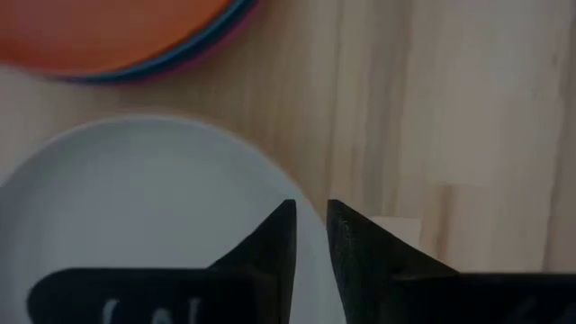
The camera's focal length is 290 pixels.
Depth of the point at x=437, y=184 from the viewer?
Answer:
Approx. 20.5 centimetres
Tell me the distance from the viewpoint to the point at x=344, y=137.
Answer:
Approx. 20.0 centimetres
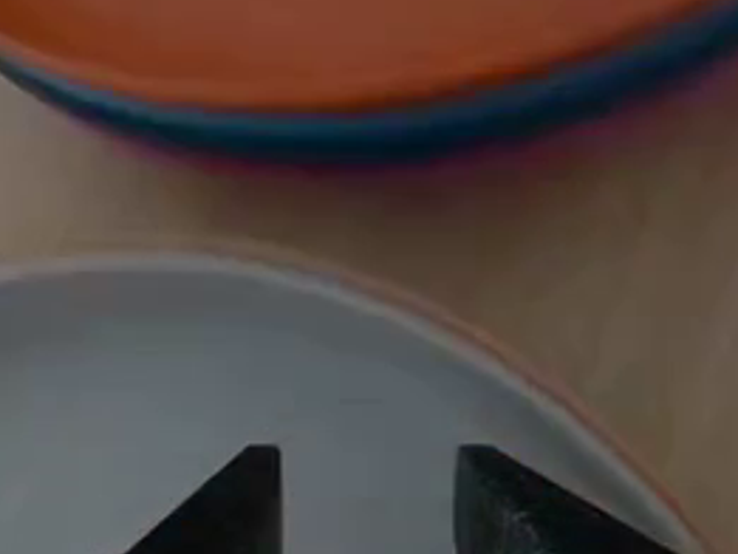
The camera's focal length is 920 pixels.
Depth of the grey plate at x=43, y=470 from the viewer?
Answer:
Approx. 17.1 centimetres
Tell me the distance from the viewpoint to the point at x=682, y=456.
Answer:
Approx. 17.5 centimetres
